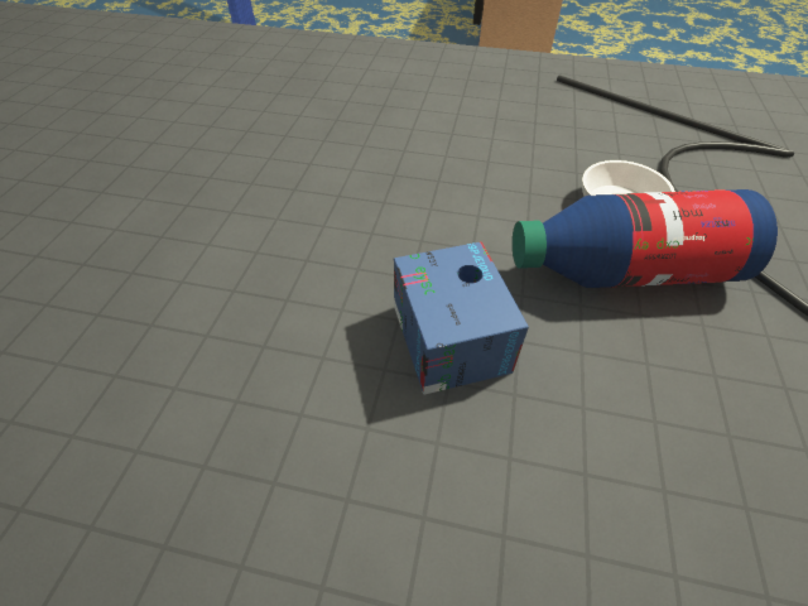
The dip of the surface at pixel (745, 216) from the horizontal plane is 24 degrees.
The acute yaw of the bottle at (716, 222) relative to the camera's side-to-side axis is 4 degrees.
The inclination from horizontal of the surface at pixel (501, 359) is 90 degrees.
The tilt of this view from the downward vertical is 40 degrees.
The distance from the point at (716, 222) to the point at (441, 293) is 7 in.
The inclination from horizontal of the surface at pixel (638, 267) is 80 degrees.
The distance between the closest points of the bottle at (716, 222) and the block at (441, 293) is 1 in.
